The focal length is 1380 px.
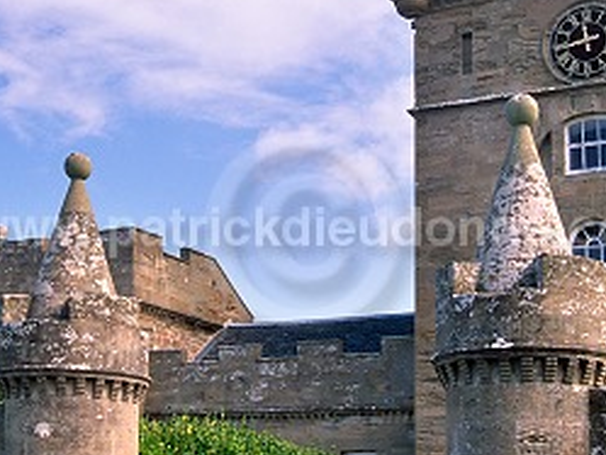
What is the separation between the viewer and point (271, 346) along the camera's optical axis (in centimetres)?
4338

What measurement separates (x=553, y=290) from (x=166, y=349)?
28117 millimetres

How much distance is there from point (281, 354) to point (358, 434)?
5.79m

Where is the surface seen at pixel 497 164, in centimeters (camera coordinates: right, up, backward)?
(510, 166, -3614)

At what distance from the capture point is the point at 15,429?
61.2 feet

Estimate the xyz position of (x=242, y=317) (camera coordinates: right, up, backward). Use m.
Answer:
(-2.21, -3.28, -50.47)

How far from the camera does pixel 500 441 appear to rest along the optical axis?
1550cm

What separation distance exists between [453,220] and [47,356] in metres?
19.6

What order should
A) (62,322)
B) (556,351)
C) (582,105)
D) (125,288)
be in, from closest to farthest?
(556,351) → (62,322) → (582,105) → (125,288)

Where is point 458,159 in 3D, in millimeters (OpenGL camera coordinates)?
(4123, 1803, -36532)

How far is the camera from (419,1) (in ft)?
122

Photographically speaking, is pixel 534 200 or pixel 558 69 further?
pixel 558 69

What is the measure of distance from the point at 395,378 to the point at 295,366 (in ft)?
9.57

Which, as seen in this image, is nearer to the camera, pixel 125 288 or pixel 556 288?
pixel 556 288

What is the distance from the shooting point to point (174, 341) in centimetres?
4457

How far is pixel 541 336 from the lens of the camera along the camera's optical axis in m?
15.4

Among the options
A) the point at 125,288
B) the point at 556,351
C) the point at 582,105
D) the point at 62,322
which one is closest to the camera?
the point at 556,351

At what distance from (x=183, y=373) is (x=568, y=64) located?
14015mm

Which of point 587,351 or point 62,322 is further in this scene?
point 62,322

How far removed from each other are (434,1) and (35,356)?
71.3 ft

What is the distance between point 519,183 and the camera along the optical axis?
16.6 m

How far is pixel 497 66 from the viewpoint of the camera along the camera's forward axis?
36.5 meters

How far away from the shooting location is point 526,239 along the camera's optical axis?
16.3 meters
